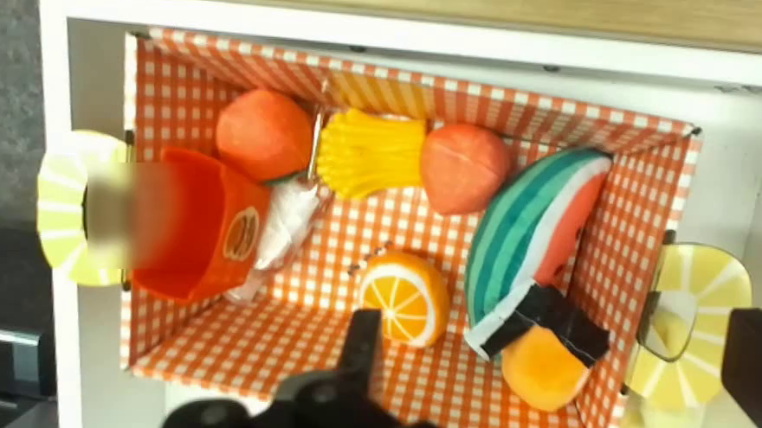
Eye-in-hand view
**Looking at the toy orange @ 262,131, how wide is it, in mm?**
That'd be about 53 millimetres.

